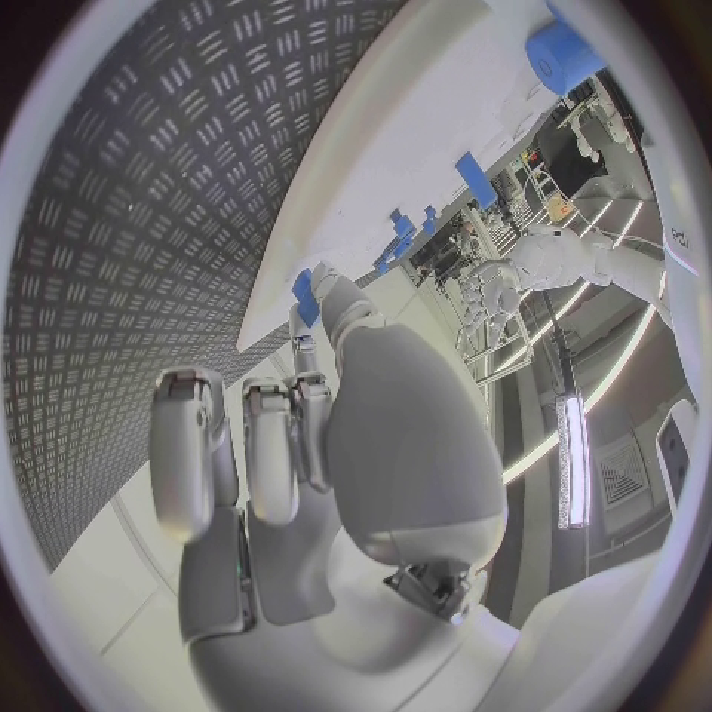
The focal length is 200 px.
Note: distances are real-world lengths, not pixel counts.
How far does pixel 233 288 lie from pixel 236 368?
14.0 cm

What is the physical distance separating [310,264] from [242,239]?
0.214ft

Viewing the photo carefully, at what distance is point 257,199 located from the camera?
6.2 centimetres

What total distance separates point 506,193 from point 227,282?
98.0cm

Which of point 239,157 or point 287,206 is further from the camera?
point 287,206

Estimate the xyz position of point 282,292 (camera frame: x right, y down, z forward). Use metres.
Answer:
(-0.049, -0.038, 0.143)

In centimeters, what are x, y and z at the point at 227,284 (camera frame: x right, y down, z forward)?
(-6.0, -2.9, 8.7)

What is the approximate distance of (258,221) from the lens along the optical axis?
0.072 m

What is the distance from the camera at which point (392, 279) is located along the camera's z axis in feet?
4.265

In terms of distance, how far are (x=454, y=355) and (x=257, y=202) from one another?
1.436m

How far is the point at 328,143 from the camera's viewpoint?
0.054 m

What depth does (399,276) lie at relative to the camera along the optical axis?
1.308 meters

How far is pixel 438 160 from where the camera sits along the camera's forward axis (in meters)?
0.094

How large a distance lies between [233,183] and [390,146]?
57mm

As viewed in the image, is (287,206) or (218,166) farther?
(287,206)

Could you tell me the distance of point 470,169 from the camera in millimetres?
109

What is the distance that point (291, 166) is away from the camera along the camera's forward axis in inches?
2.37

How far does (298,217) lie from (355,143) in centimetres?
3.5

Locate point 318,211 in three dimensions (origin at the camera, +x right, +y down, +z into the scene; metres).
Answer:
(-0.012, -0.048, 0.074)

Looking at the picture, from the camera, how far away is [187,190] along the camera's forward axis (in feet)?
0.124
